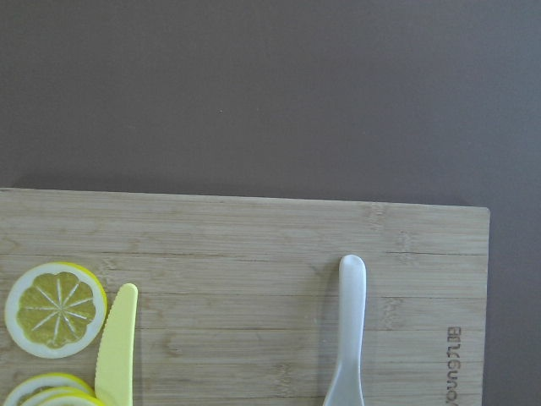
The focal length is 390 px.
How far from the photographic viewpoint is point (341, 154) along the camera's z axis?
277 millimetres

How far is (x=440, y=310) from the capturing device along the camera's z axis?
27.1cm

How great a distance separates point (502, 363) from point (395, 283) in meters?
0.11

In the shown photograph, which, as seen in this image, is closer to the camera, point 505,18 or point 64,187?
point 64,187

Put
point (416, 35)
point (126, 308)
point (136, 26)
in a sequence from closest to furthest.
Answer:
point (126, 308), point (136, 26), point (416, 35)

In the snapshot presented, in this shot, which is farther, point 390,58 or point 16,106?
point 390,58

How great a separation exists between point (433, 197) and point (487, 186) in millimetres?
43

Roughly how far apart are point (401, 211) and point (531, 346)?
0.481 feet

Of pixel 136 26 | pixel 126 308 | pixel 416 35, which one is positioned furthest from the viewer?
pixel 416 35

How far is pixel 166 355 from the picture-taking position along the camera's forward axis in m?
0.25

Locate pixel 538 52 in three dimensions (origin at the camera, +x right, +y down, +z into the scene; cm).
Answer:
(20.3, -11.6, 29.6)

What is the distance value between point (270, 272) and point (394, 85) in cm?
16.0

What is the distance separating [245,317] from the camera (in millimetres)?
254

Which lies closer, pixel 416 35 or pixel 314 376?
pixel 314 376

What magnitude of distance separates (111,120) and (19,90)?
6.0cm

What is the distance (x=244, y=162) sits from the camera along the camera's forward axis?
0.27 metres

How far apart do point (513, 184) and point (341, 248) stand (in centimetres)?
14.4

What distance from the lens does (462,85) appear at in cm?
28.9

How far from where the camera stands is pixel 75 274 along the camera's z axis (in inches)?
9.36

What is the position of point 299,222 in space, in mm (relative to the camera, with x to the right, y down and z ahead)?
(19, 11, 259)

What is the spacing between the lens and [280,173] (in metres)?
0.27

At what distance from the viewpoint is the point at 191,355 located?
9.84 inches

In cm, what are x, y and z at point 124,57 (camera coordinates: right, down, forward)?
(-9.7, -9.8, 26.1)
